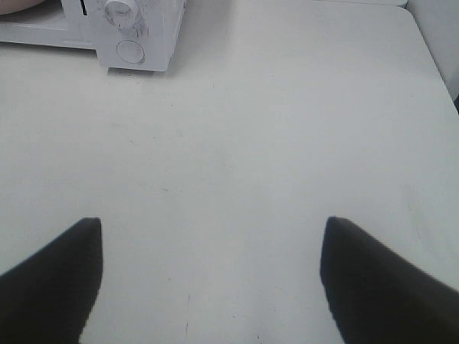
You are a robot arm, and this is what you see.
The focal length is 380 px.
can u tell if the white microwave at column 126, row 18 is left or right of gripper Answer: left
